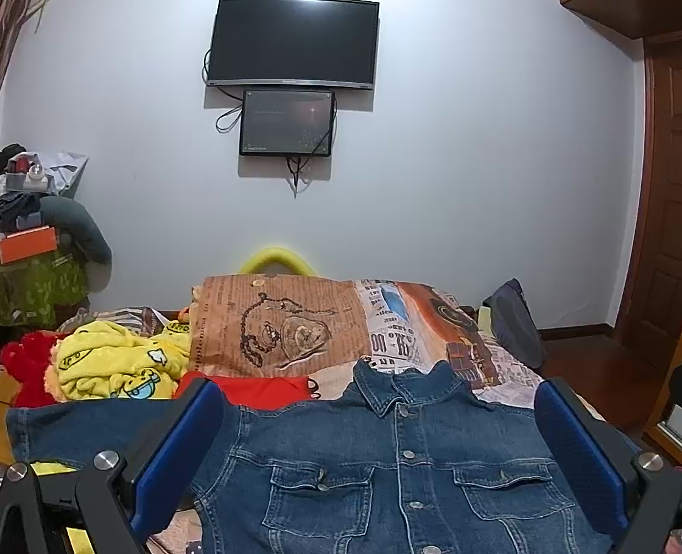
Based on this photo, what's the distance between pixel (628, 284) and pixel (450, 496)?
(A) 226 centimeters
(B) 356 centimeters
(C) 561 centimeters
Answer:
A
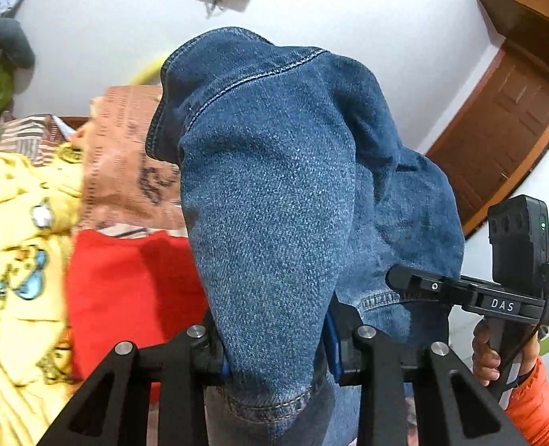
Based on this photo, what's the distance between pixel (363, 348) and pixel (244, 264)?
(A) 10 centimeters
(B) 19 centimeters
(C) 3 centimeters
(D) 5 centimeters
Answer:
D
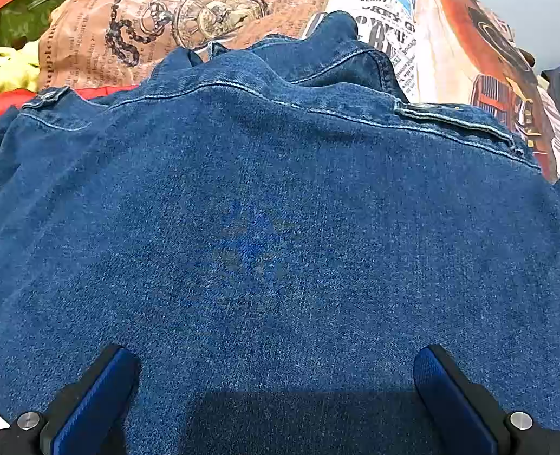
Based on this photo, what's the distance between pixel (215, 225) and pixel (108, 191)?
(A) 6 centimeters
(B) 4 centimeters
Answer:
A
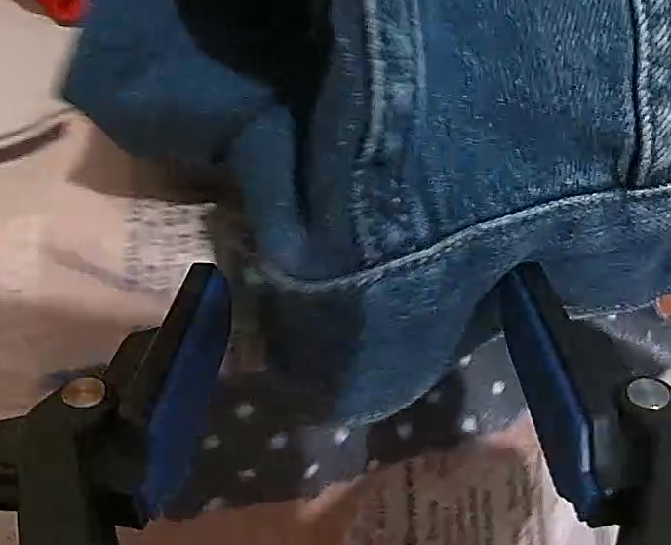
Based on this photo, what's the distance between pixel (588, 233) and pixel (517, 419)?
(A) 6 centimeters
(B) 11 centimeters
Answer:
A
